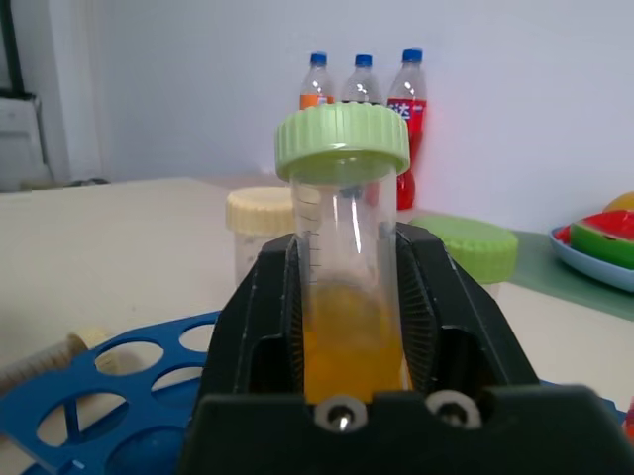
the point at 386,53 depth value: 64 centimeters.
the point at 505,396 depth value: 6 centimeters.
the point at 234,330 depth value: 7 centimeters.
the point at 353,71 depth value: 68 centimeters.
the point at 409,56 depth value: 60 centimeters.
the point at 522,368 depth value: 6 centimeters.
